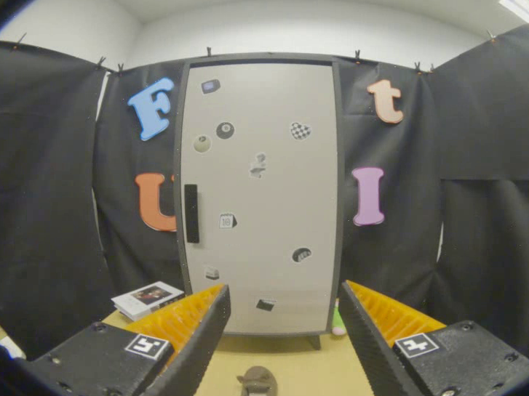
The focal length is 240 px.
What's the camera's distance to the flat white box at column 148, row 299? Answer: From the lens, the flat white box at column 148, row 299 is about 70.3 cm away.
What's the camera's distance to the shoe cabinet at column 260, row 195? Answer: From the lens, the shoe cabinet at column 260, row 195 is about 55.2 cm away.
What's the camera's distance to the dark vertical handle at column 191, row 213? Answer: From the lens, the dark vertical handle at column 191, row 213 is about 54.6 cm away.
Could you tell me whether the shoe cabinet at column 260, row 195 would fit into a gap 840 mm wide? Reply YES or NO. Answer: YES
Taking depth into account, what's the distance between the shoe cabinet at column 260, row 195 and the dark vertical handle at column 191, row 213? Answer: As the crow flies, the shoe cabinet at column 260, row 195 to the dark vertical handle at column 191, row 213 is 17.8 cm.
